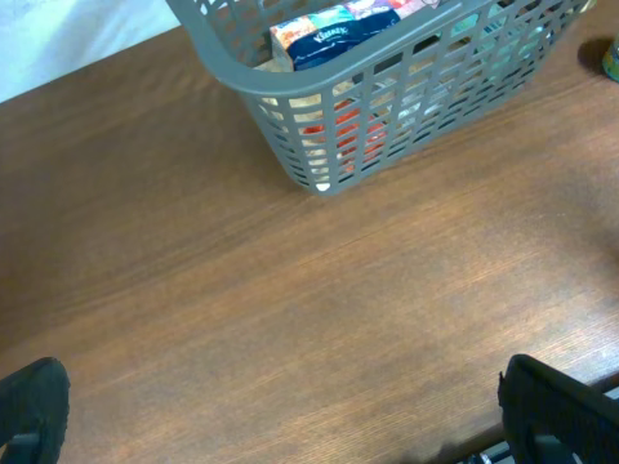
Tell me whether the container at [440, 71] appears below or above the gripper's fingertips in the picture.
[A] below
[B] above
B
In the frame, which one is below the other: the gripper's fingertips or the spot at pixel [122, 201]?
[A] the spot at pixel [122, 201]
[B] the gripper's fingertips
B
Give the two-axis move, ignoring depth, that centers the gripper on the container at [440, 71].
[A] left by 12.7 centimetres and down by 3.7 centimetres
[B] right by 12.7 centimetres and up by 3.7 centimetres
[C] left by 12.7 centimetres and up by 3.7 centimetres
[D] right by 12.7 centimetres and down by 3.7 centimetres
B
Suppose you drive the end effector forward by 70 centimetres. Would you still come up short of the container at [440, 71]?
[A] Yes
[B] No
B
